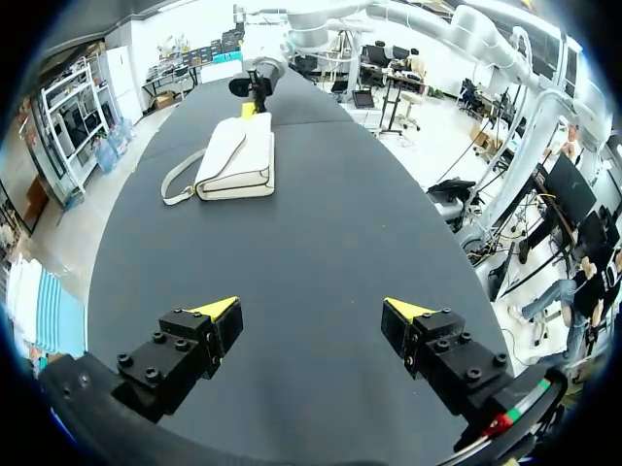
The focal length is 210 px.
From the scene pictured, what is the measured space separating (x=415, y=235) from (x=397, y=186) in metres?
0.12

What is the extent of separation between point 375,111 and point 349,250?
2.04m

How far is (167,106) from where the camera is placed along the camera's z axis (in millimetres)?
3240

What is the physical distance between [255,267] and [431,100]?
5.86 metres

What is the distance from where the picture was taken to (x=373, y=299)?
0.24 meters

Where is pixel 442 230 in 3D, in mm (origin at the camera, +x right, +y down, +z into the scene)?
(236, 0, 315)

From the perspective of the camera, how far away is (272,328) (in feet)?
0.72

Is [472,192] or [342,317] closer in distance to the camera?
[342,317]

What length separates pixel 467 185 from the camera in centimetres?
90.6

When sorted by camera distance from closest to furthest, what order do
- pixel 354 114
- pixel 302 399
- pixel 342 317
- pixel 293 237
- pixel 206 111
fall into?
pixel 302 399 → pixel 342 317 → pixel 293 237 → pixel 206 111 → pixel 354 114

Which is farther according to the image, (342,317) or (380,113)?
(380,113)

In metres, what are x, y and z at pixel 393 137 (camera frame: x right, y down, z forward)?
(0.973, -1.107, 2.120)

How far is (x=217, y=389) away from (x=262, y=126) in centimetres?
43.8

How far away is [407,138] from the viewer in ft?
7.09

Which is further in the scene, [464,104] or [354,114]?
[464,104]

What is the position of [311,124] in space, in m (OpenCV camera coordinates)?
(0.002, -0.295, 0.519)

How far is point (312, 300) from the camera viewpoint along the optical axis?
0.24 metres

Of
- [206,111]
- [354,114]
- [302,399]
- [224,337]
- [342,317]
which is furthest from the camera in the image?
[354,114]

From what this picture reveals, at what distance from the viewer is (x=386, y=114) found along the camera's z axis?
7.279ft

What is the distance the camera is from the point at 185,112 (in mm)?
646

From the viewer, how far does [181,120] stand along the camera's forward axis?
587 mm

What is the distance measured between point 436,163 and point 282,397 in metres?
2.43

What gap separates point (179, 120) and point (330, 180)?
672 mm
